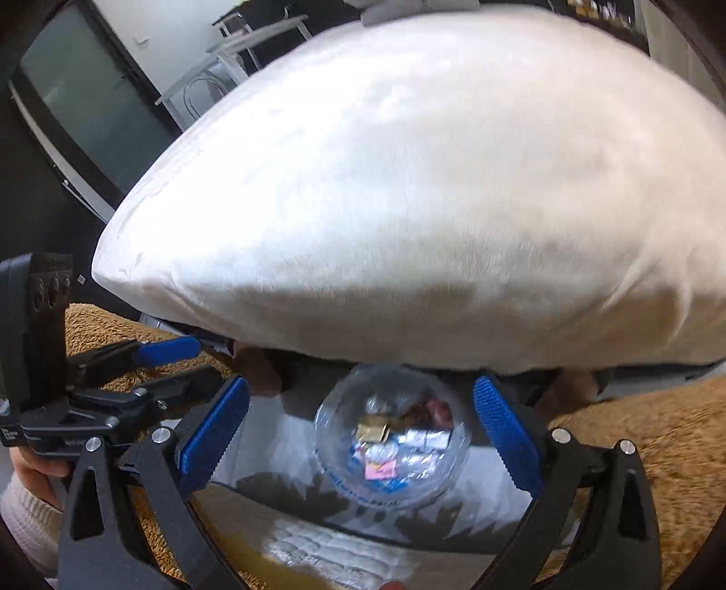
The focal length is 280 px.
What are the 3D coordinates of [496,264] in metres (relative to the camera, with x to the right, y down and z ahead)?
(0.075, -0.020, 0.138)

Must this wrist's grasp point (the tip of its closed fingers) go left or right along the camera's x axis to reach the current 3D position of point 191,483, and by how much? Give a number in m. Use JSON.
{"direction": "left", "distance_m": 0.048}

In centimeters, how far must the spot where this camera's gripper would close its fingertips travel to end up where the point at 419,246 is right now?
7.8

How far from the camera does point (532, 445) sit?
6.0cm

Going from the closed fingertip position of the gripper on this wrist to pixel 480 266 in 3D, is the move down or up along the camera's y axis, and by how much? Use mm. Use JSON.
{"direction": "up", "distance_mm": 55}

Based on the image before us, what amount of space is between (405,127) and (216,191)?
19.4 centimetres

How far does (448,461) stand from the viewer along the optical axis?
381 mm

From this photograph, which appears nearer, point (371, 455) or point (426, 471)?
point (426, 471)

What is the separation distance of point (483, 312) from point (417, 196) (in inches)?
3.25

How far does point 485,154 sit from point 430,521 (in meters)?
0.578

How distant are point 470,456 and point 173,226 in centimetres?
60.0

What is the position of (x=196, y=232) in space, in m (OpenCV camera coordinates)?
(-0.161, -0.068, 0.237)

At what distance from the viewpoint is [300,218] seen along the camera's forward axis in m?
0.186

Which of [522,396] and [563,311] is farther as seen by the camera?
[522,396]

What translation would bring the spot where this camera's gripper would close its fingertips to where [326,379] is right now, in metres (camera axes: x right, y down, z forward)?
(-0.075, 0.143, 0.489)

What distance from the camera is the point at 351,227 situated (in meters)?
0.168

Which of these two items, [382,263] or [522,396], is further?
[522,396]

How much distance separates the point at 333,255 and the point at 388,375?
0.348m

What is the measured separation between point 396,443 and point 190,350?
42.9 centimetres

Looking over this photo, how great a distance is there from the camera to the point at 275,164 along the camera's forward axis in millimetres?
218

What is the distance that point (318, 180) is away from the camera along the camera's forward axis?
7.41 inches

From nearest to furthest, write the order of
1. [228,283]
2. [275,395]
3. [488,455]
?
[228,283], [488,455], [275,395]

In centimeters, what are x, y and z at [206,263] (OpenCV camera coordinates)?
(-14.0, -3.5, 22.6)

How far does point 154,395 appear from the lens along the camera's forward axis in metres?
0.100

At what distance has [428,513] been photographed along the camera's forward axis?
411mm

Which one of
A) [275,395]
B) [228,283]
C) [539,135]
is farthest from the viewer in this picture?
[275,395]

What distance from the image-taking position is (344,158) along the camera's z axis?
0.604ft
